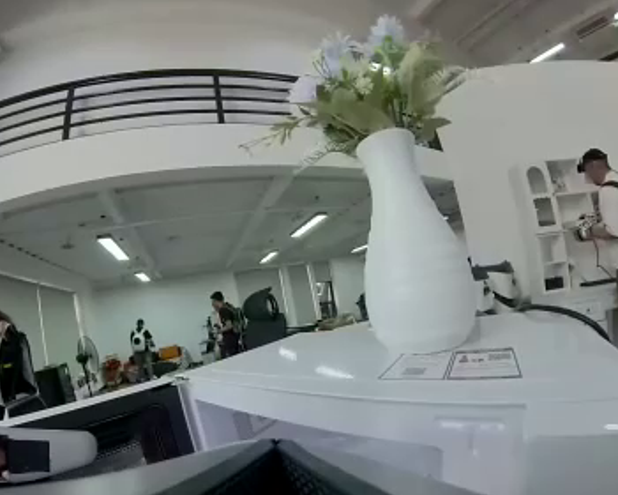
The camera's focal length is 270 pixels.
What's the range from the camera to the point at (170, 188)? 7.8 ft
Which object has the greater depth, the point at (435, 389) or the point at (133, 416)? The point at (133, 416)
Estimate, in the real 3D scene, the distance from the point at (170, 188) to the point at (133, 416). 8.3 ft
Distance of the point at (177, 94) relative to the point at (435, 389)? 10.1 ft
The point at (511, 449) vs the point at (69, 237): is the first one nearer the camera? Yes
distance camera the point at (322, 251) 15.7 ft
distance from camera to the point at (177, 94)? 7.9 ft
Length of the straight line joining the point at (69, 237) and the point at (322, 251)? 12.5 ft
